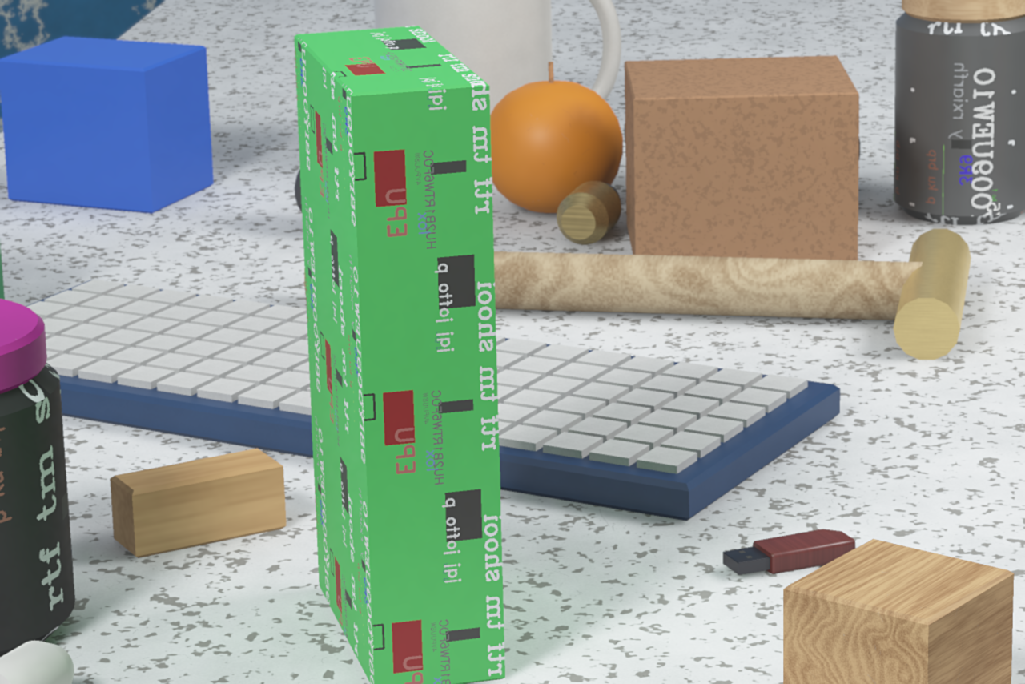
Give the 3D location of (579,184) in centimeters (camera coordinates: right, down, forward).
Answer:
(3.2, -7.5, 146.2)

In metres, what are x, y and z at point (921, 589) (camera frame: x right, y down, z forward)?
(0.117, 0.071, 0.874)

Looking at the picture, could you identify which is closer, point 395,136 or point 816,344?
point 395,136

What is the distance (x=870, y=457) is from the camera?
113.1cm

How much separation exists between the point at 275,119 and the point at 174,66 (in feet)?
0.64

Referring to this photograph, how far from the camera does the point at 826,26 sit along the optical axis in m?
1.92

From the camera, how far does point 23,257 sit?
1434mm

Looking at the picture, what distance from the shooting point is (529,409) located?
1.14 m

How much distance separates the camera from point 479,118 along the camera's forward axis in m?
0.89

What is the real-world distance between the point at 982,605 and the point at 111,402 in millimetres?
428

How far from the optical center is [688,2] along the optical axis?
6.597ft

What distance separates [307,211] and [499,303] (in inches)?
13.95

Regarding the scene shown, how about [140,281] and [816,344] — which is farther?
[140,281]

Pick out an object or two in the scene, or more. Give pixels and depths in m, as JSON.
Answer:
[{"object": "plug", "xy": [789, 552], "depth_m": 1.020}, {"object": "block", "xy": [198, 502], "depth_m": 1.054}]

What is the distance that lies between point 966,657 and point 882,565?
3.8 cm

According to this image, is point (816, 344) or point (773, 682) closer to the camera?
point (773, 682)

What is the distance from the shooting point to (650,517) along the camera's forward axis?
3.532ft

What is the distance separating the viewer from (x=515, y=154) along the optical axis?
4.784 ft
